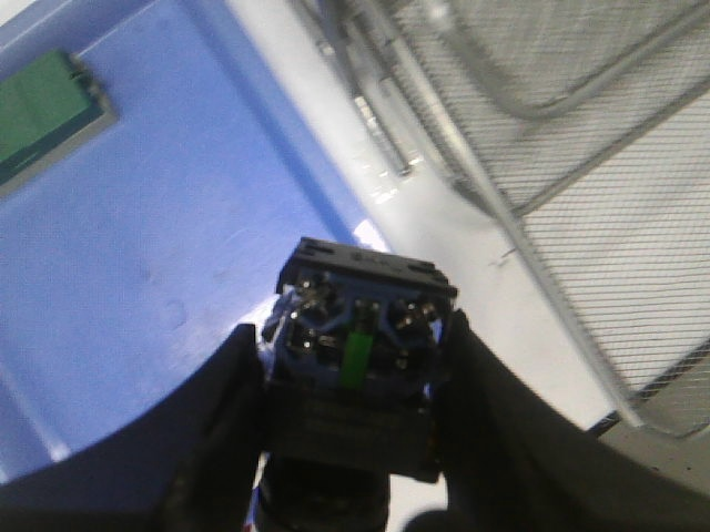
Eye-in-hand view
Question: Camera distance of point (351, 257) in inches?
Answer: 4.6 in.

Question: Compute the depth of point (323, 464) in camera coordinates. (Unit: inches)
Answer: 4.4 in.

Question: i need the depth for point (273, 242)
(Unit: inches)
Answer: 13.3 in.

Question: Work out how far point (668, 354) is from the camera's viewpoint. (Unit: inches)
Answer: 13.1 in.

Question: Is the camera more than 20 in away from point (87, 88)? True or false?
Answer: False.

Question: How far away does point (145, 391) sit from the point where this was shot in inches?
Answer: 13.3 in.

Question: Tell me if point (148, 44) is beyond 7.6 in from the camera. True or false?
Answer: True.

